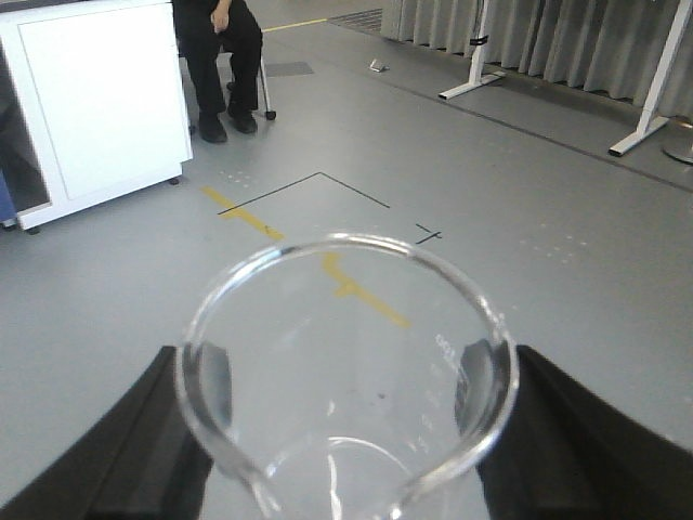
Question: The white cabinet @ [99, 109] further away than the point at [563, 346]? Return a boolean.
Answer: True

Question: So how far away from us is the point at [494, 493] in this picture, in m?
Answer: 0.103 meters

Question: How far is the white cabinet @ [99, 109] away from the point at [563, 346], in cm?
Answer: 169.6 centimeters

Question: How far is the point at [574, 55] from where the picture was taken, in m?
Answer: 3.266 meters

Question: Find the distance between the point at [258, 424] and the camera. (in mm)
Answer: 284 millimeters

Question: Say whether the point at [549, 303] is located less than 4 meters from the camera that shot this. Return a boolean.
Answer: True

